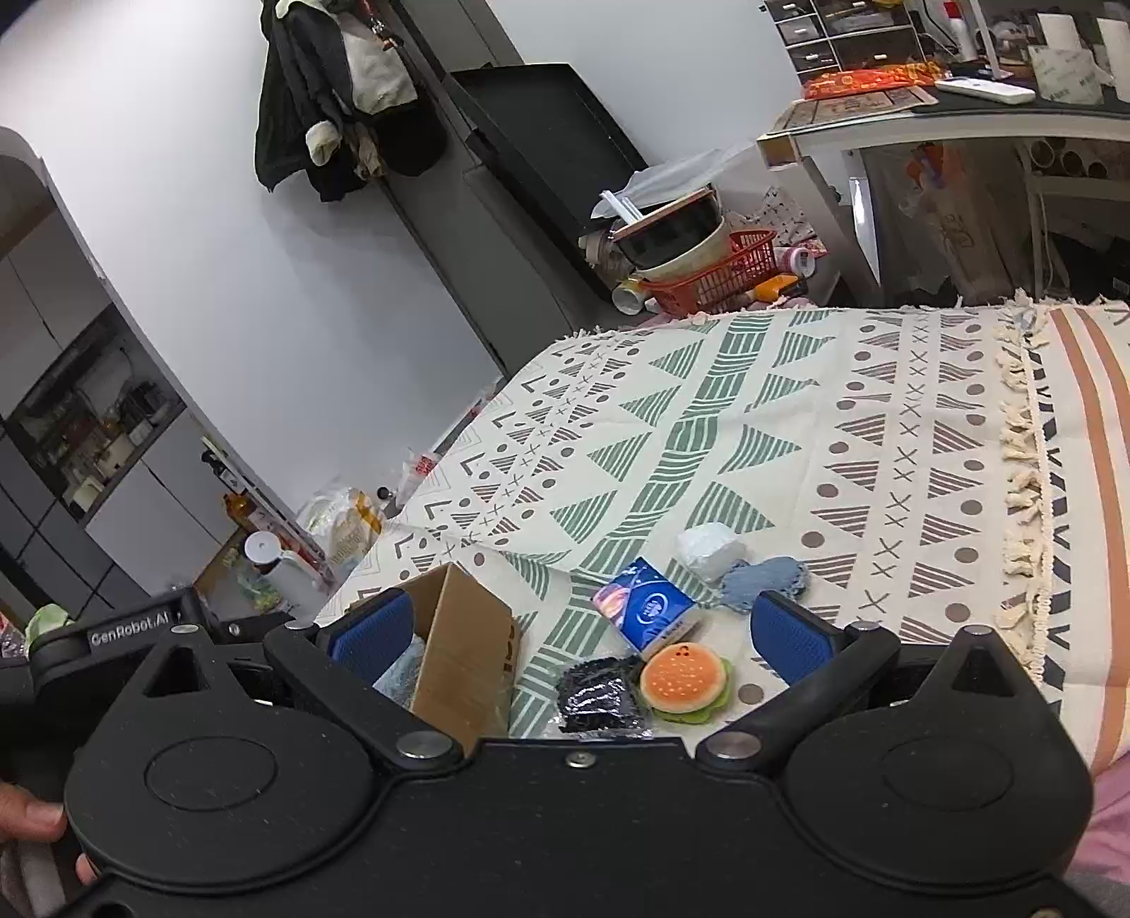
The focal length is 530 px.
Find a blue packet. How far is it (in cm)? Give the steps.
Pixel: (649, 610)
Endpoints: (620, 631), (672, 583)
Apparent span = sqrt((672 - 620)^2 + (631 - 583)^2) = 71 px
Physical span: about 4.9 cm
Distance = focal length * physical span / apparent span = 530 * 4.9 / 71 = 36.6 cm
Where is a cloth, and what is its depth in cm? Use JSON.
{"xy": [841, 438], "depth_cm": 41.4}
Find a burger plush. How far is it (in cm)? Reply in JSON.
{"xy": [684, 680], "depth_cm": 30.5}
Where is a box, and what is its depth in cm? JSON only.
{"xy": [465, 686], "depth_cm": 35.1}
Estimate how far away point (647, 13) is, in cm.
73.5
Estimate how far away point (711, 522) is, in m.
0.39
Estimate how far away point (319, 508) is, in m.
1.36
